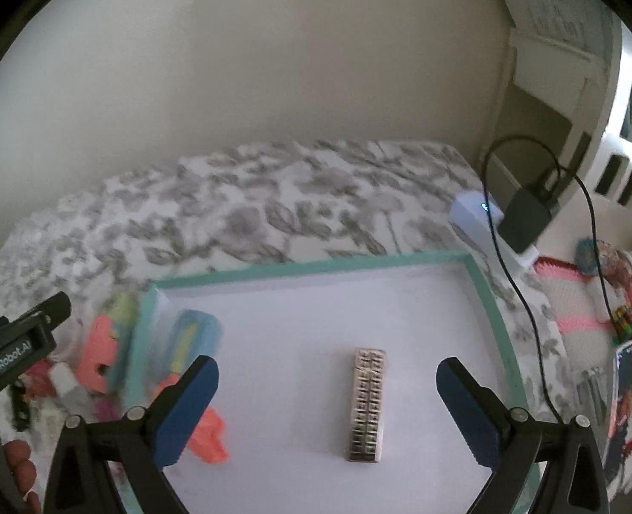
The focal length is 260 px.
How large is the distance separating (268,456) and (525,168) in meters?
0.525

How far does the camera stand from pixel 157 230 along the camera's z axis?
0.923ft

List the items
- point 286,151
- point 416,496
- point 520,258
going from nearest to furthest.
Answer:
point 416,496 → point 520,258 → point 286,151

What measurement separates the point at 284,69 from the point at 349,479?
20.10 inches

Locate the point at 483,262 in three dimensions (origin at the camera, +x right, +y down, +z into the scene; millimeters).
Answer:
(178, 2, 240)

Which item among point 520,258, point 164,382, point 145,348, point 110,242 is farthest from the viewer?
point 110,242

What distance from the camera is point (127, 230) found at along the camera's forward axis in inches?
11.57

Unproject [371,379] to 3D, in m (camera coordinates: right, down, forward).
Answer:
(0.037, 0.080, 0.157)

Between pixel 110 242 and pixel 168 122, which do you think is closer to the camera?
pixel 110 242

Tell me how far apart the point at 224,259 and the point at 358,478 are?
0.224 meters

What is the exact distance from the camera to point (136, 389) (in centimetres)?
14.5

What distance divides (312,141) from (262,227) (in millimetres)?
208

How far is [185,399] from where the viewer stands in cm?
7.2

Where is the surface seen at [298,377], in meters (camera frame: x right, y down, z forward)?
(-0.013, 0.086, 0.175)

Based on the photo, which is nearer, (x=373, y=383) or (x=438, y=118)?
(x=373, y=383)

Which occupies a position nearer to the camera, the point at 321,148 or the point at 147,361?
the point at 147,361

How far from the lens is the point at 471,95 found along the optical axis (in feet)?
1.182

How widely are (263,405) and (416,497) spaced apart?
0.130 meters

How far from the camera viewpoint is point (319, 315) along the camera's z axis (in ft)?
0.675

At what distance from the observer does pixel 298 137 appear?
0.439 meters

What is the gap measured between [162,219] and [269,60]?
0.975 ft

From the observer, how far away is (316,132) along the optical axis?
0.434 metres

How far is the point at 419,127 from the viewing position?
42.2cm
